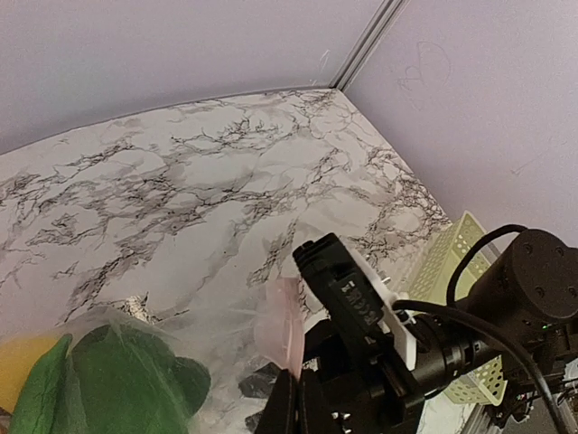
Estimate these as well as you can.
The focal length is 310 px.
point x=221, y=254 z-depth	36.2cm.
point x=164, y=344 depth (from camera)	27.7cm.
point x=272, y=243 camera depth	40.1cm.
measured depth of point x=532, y=124	45.4cm.
